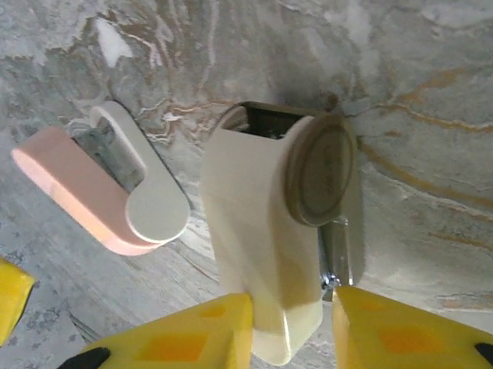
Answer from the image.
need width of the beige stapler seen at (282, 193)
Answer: 4.0 cm or so.
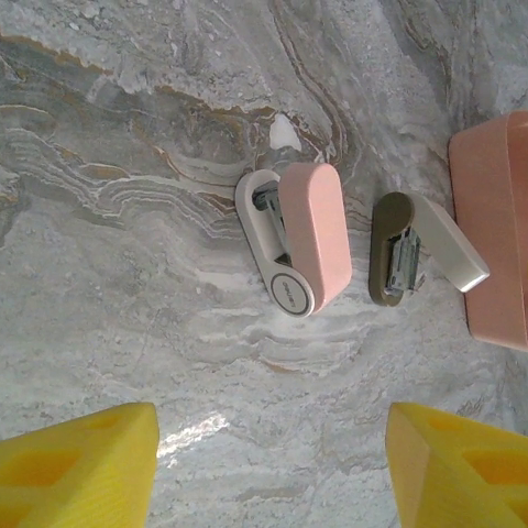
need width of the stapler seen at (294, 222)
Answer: 4.2 cm or so.
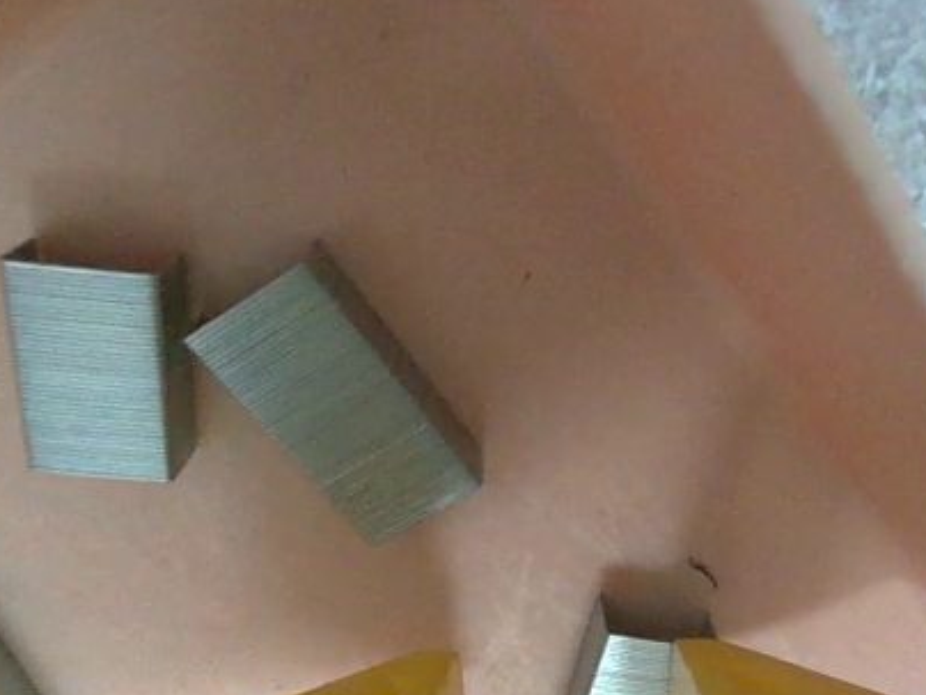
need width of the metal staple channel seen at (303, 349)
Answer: 1.3 cm or so.
